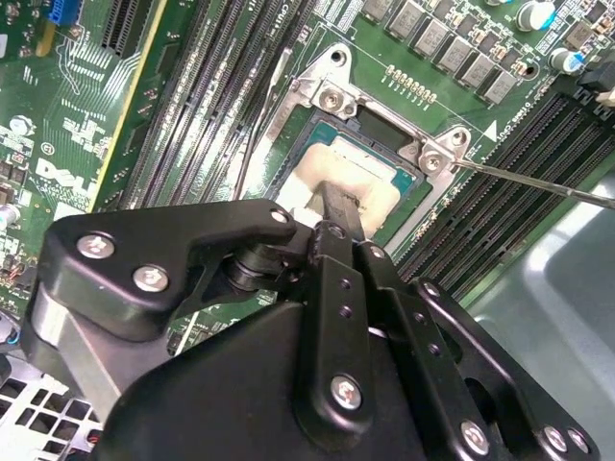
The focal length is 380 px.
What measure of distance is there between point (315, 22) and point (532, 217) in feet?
0.40

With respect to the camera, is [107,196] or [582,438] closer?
[582,438]

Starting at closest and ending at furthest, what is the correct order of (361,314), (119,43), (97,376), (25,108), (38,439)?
(97,376) < (361,314) < (119,43) < (25,108) < (38,439)

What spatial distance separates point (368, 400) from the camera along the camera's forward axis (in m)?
0.06

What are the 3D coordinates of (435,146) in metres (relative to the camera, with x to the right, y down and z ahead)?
(0.050, -0.031, 0.146)

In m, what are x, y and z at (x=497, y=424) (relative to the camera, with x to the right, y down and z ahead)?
(0.047, 0.049, 0.093)

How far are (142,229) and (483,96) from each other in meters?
0.12

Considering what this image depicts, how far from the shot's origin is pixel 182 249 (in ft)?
0.27

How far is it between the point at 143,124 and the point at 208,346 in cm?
9.7

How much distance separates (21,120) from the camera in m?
0.14

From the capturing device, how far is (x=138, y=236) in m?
0.08

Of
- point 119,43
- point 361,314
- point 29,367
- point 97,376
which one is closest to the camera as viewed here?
point 97,376

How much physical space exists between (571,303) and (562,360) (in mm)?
23

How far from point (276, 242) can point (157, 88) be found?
6.9cm

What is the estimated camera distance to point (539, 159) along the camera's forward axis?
0.495 feet

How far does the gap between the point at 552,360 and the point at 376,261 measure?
0.08 meters

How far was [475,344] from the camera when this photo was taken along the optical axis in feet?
0.34

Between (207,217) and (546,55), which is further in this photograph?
(546,55)

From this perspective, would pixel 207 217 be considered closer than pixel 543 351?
Yes

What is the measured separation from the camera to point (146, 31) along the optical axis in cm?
13.0

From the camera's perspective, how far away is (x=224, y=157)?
152 mm

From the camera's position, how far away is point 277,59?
135 mm

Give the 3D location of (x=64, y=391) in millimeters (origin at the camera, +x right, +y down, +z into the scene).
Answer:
(-153, 104, 238)
